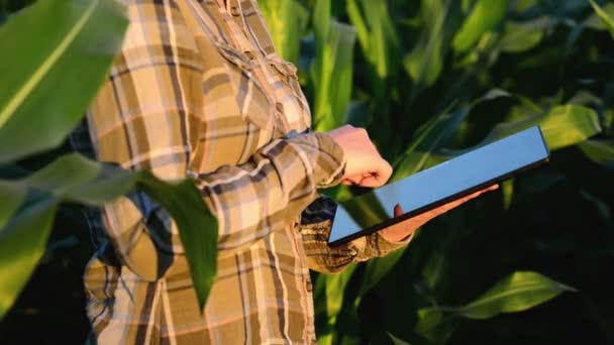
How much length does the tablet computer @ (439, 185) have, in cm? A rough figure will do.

approx. 23 centimeters

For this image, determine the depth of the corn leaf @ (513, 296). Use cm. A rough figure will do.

approx. 261 centimeters

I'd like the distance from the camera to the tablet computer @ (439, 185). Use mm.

approx. 1759 millimeters

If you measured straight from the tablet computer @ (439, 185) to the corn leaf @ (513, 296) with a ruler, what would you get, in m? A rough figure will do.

approx. 0.89 meters

